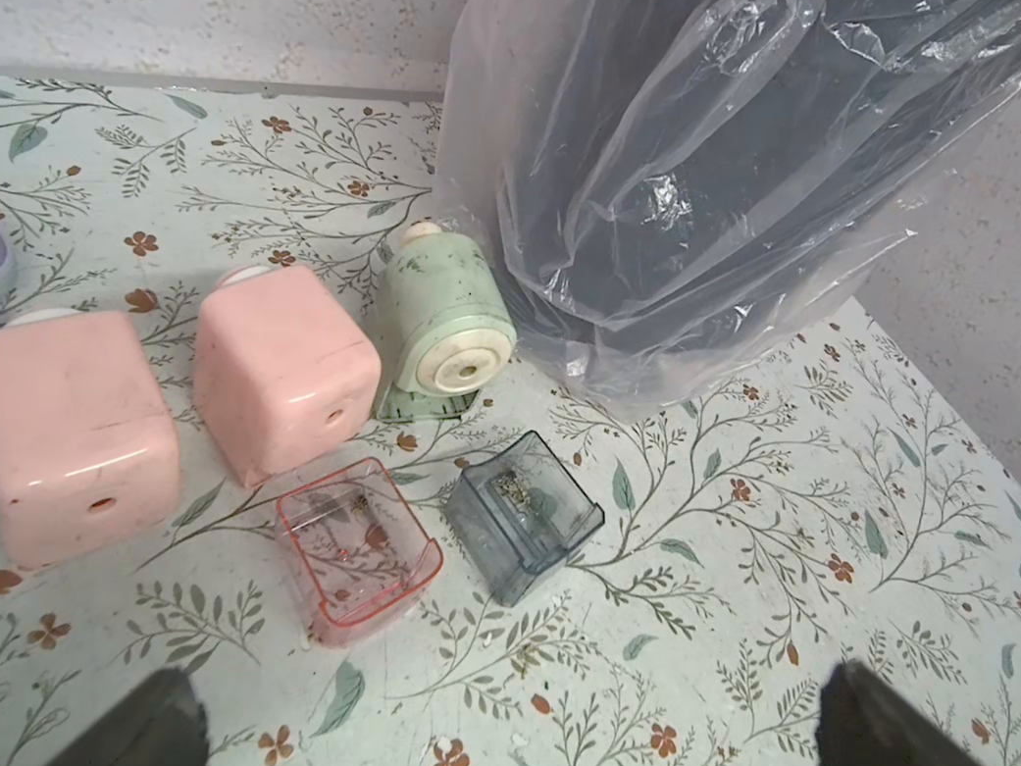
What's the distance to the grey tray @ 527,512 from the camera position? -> 0.326 metres.
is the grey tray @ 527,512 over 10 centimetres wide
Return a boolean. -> False
